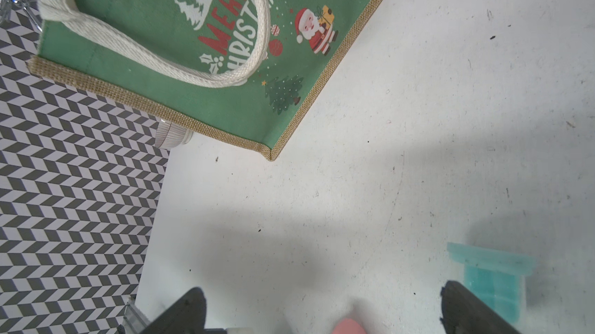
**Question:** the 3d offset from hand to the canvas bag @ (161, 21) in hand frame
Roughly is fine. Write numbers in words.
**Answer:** left five inches / up four inches / forward six inches

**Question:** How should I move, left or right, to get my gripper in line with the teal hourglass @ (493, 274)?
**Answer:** right

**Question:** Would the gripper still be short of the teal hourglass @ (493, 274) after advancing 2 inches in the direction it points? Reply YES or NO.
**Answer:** NO

